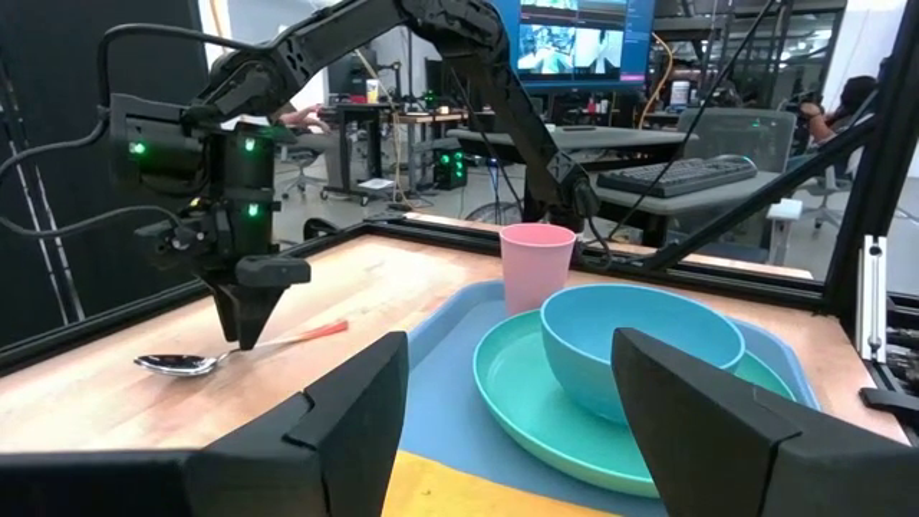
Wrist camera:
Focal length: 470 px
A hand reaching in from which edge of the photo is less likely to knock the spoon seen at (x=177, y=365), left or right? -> right
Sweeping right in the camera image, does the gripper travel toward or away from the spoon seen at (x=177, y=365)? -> away from
